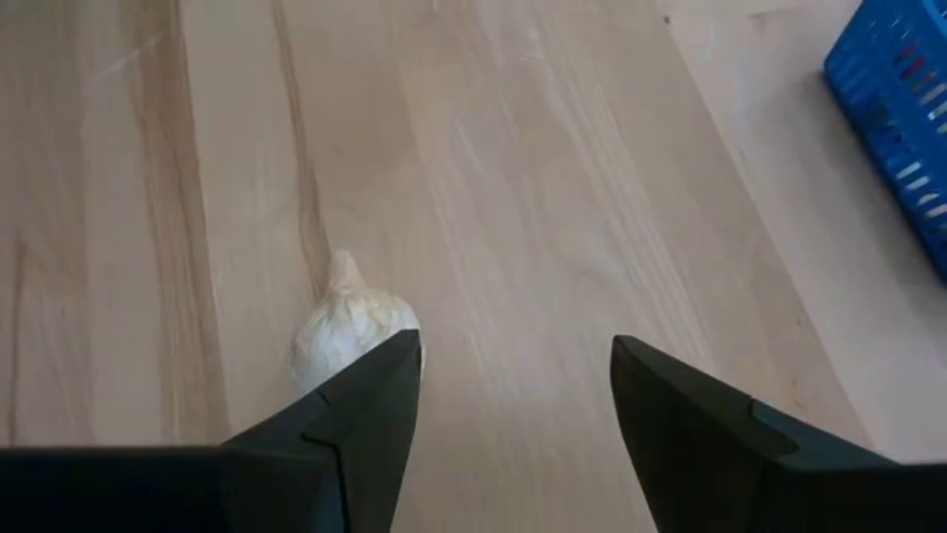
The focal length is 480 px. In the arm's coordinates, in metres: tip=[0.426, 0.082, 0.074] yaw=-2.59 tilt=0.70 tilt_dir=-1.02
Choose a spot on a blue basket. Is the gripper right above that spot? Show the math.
Blue basket: pixel (885, 64)
Going straight down, the gripper lands at: (504, 387)
Offset right in the image ~ 0.165 m
Offset up in the image ~ 0.132 m
Image right, in the arm's axes = (cos(yaw), sin(yaw)) = (cos(-2.59), sin(-2.59)) = (-0.852, -0.524)
Image up, in the arm's axes = (-sin(yaw), cos(yaw)) = (0.524, -0.852)
Move = offset right * image right + offset up * image up = 0.165 * (-0.852, -0.524) + 0.132 * (0.524, -0.852) = (-0.071, -0.199) m
New position = tip + move = (0.426, 0.082) + (-0.071, -0.199) = (0.355, -0.117) m
Length of the move = sqrt((-0.071)**2 + (-0.199)**2) = 0.211 m
Lined up (within 0.02 m)? 0.211 >= 0.02, so no
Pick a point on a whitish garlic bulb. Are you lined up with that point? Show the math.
Whitish garlic bulb: pixel (360, 316)
Going straight down, the gripper lands at: (504, 387)
Offset right in the image ~ -0.047 m
Offset up in the image ~ 0.017 m
Image right, in the arm's axes = (cos(yaw), sin(yaw)) = (cos(-2.59), sin(-2.59)) = (-0.852, -0.524)
Image up, in the arm's axes = (-sin(yaw), cos(yaw)) = (0.524, -0.852)
Move = offset right * image right + offset up * image up = -0.047 * (-0.852, -0.524) + 0.017 * (0.524, -0.852) = (0.049, 0.010) m
New position = tip + move = (0.426, 0.082) + (0.049, 0.010) = (0.475, 0.092) m
Length of the move = sqrt(0.049**2 + 0.010**2) = 0.050 m
Lined up (within 0.02 m)? 0.050 >= 0.02, so no
